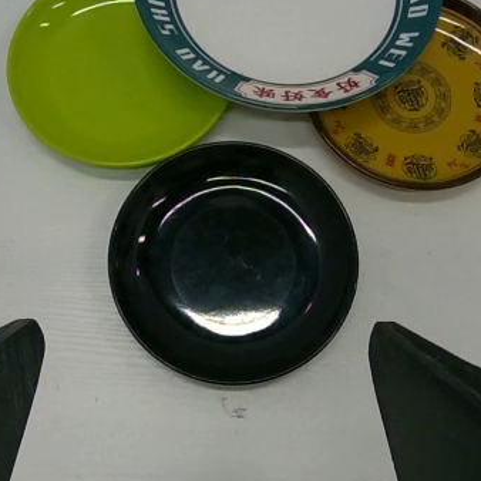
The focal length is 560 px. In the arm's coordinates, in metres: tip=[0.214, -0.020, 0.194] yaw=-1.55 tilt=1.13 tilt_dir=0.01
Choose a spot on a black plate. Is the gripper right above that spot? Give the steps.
Black plate: pixel (234, 251)
Going straight down, the gripper lands at: (210, 371)
Offset right in the picture ≈ 0.015 m
Offset up in the picture ≈ 0.074 m
Picture right, in the arm's axes = (cos(yaw), sin(yaw)) = (cos(-1.55), sin(-1.55)) = (0.021, -1.000)
Picture up, in the arm's axes = (-sin(yaw), cos(yaw)) = (1.000, 0.021)
Move = offset right * picture right + offset up * picture up = 0.015 * (0.021, -1.000) + 0.074 * (1.000, 0.021) = (0.074, -0.013) m
Goal = tip + move = (0.214, -0.020) + (0.074, -0.013) = (0.288, -0.033) m
Length of the move = sqrt(0.074^2 + (-0.013)^2) = 0.075 m
Lined up (within 0.02 m)? 0.075 >= 0.02, so no
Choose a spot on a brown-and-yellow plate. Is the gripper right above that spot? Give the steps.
Brown-and-yellow plate: pixel (441, 124)
Going straight down, the gripper lands at: (210, 371)
Offset right in the picture ≈ 0.152 m
Offset up in the picture ≈ 0.164 m
Picture right, in the arm's axes = (cos(yaw), sin(yaw)) = (cos(-1.55), sin(-1.55)) = (0.021, -1.000)
Picture up, in the arm's axes = (-sin(yaw), cos(yaw)) = (1.000, 0.021)
Move = offset right * picture right + offset up * picture up = 0.152 * (0.021, -1.000) + 0.164 * (1.000, 0.021) = (0.167, -0.149) m
Goal = tip + move = (0.214, -0.020) + (0.167, -0.149) = (0.381, -0.169) m
Length of the move = sqrt(0.167^2 + (-0.149)^2) = 0.224 m
Lined up (within 0.02 m)? 0.224 >= 0.02, so no
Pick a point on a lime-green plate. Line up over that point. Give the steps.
Lime-green plate: pixel (97, 91)
Going straight down, the gripper lands at: (210, 371)
Offset right in the picture ≈ -0.078 m
Offset up in the picture ≈ 0.185 m
Picture right, in the arm's axes = (cos(yaw), sin(yaw)) = (cos(-1.55), sin(-1.55)) = (0.021, -1.000)
Picture up, in the arm's axes = (-sin(yaw), cos(yaw)) = (1.000, 0.021)
Move = offset right * picture right + offset up * picture up = -0.078 * (0.021, -1.000) + 0.185 * (1.000, 0.021) = (0.183, 0.082) m
Goal = tip + move = (0.214, -0.020) + (0.183, 0.082) = (0.397, 0.062) m
Length of the move = sqrt(0.183^2 + 0.082^2) = 0.201 m
Already lined up (within 0.02 m)? 0.201 >= 0.02, so no
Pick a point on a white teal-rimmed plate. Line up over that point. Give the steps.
White teal-rimmed plate: pixel (283, 13)
Going straight down, the gripper lands at: (210, 371)
Offset right in the picture ≈ 0.046 m
Offset up in the picture ≈ 0.231 m
Picture right, in the arm's axes = (cos(yaw), sin(yaw)) = (cos(-1.55), sin(-1.55)) = (0.021, -1.000)
Picture up, in the arm's axes = (-sin(yaw), cos(yaw)) = (1.000, 0.021)
Move = offset right * picture right + offset up * picture up = 0.046 * (0.021, -1.000) + 0.231 * (1.000, 0.021) = (0.232, -0.041) m
Goal = tip + move = (0.214, -0.020) + (0.232, -0.041) = (0.446, -0.061) m
Length of the move = sqrt(0.232^2 + (-0.041)^2) = 0.236 m
Already lined up (within 0.02 m)? 0.236 >= 0.02, so no
